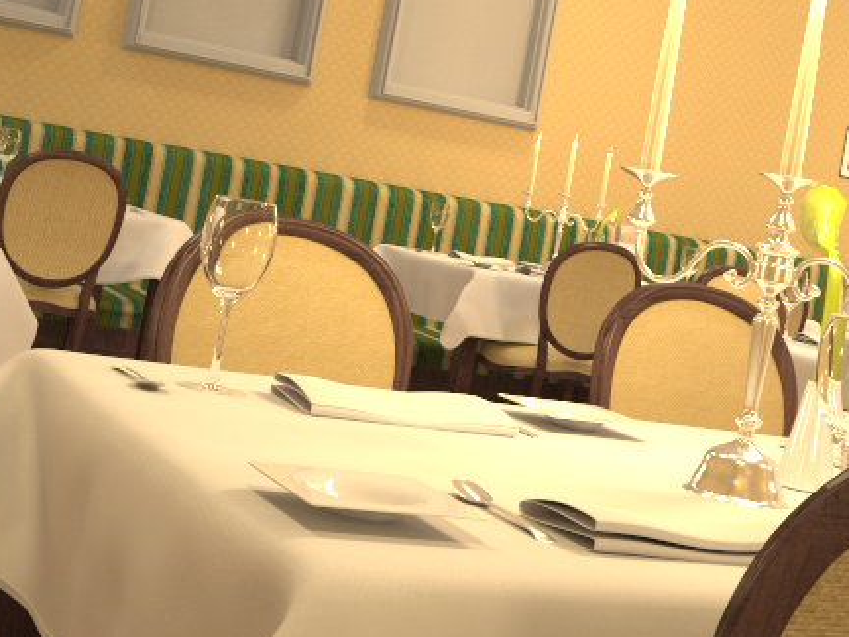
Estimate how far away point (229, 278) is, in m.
2.033
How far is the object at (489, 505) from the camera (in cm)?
157.4
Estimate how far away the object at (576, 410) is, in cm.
233.1
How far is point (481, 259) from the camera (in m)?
7.790
